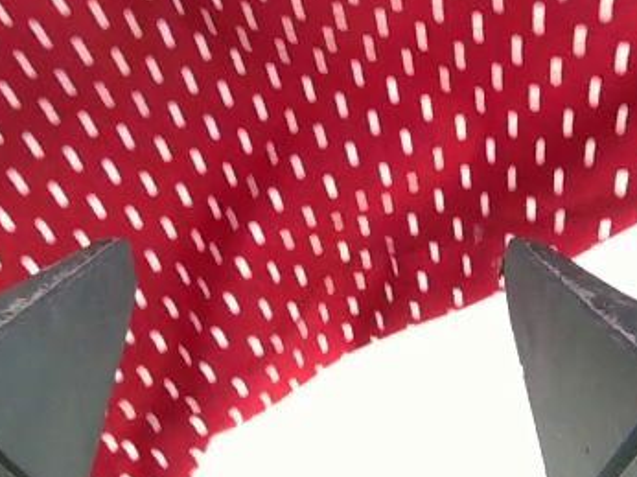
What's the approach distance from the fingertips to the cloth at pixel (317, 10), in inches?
4.2 in
